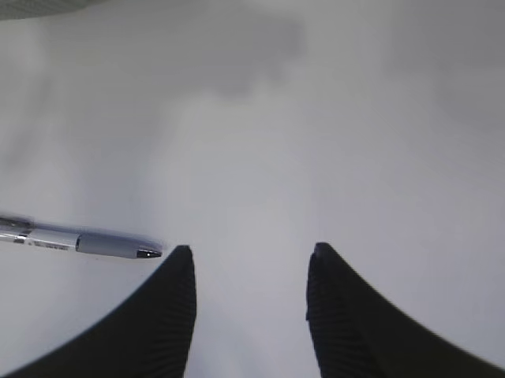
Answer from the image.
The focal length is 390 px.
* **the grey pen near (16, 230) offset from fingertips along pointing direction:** 4.9 in.
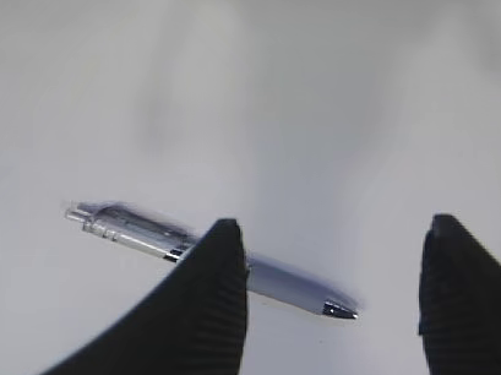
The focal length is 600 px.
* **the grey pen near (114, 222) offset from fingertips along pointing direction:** 5.8 in.
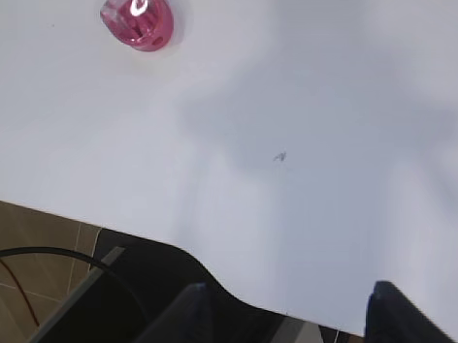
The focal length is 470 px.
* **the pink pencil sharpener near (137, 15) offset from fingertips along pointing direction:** 8.1 in.
